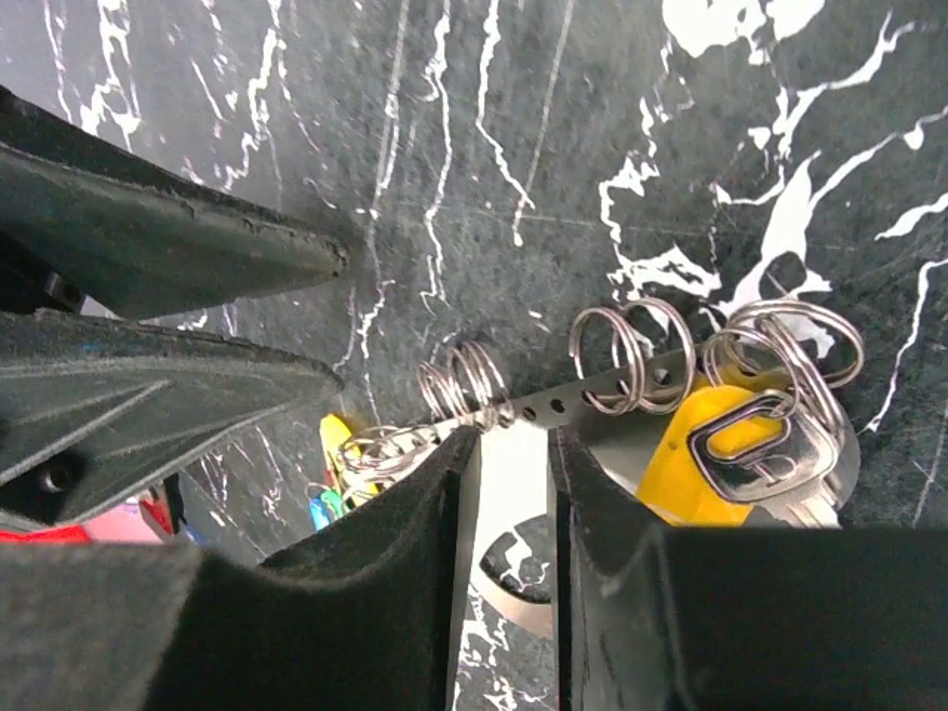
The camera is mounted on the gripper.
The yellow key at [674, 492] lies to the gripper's right.
